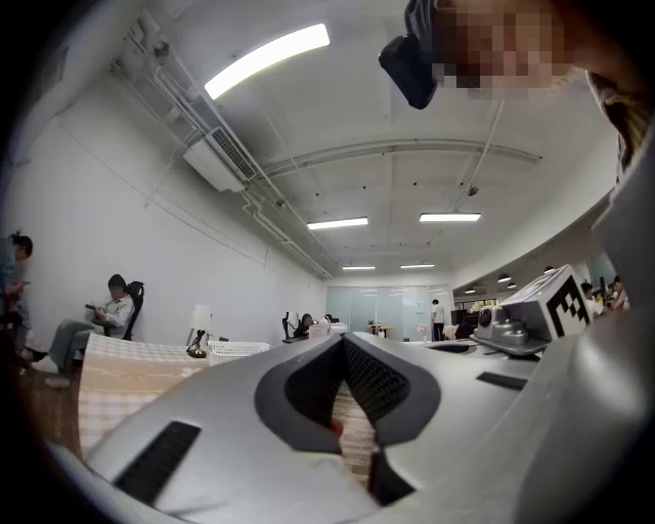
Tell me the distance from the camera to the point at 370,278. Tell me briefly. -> Roughly 5.10 metres.
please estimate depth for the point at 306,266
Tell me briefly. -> Depth: 4.80 metres.
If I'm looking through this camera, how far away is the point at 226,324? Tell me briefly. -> It's about 2.08 metres away.
